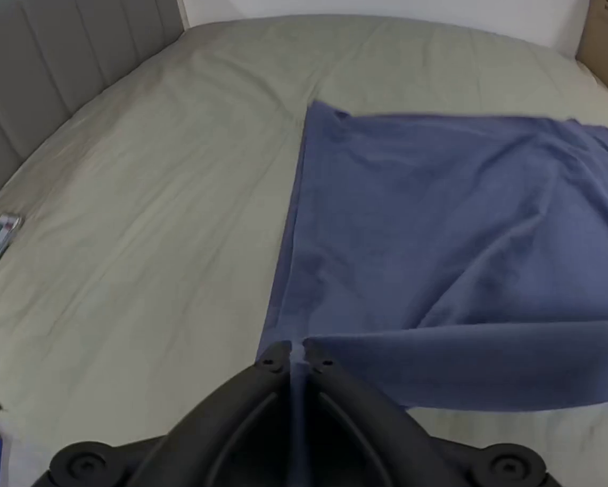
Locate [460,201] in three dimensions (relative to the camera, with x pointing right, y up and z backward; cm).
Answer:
(16.4, 4.1, -28.8)

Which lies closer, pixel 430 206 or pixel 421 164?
pixel 430 206

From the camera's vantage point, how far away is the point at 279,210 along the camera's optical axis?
11.96 inches

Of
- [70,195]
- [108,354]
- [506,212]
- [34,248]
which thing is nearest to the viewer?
[108,354]

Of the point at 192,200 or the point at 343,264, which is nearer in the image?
the point at 343,264

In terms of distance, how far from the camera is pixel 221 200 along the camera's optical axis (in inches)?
12.56

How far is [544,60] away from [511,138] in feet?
2.049

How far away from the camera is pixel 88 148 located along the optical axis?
16.57 inches

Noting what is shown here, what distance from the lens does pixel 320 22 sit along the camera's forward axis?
73.2 centimetres

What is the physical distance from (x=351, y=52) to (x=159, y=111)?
0.413 meters

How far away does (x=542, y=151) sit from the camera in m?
0.310

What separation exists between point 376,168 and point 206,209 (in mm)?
193

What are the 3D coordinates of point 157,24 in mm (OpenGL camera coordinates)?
(-478, 699, -728)

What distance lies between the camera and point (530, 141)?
0.326m

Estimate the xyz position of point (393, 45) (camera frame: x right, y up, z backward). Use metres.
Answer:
(0.214, 0.457, -0.586)

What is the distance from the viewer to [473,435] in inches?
6.66

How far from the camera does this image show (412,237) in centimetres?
27.2

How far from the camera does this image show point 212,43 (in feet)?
2.279

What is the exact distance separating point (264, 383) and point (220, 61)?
2.267 ft

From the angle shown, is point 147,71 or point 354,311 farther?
point 147,71

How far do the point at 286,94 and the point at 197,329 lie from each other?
0.383 metres

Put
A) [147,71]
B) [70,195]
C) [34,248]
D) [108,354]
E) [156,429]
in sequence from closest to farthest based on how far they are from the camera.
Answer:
[156,429] < [108,354] < [34,248] < [70,195] < [147,71]

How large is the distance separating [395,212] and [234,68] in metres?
0.476
